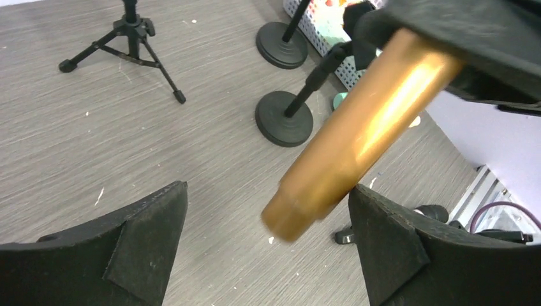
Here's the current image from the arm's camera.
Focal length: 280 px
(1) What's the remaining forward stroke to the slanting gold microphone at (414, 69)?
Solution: about 0.015m
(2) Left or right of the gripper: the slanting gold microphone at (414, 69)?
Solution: right
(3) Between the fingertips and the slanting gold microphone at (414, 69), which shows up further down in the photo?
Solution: the fingertips
